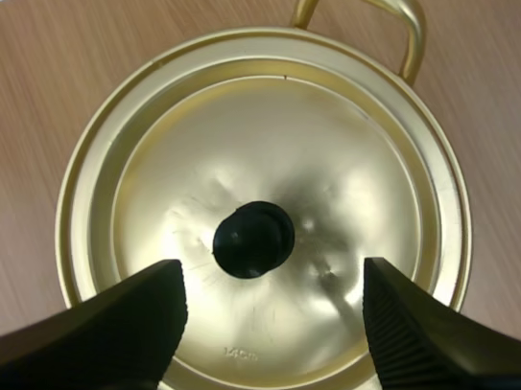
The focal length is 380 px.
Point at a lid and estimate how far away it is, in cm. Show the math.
Pixel: (282, 120)
Edges: (57, 258), (455, 160)
Apparent size = sqrt((455 - 57)^2 + (258 - 160)^2) = 410 px
Real size: about 16.5 cm
Depth = focal length * real size / apparent size = 380 * 16.5 / 410 = 15.3 cm
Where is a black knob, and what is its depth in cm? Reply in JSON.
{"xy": [254, 240], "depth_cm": 12.3}
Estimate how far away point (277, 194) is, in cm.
15.1
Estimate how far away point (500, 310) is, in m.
0.212
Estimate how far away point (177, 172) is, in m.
0.156
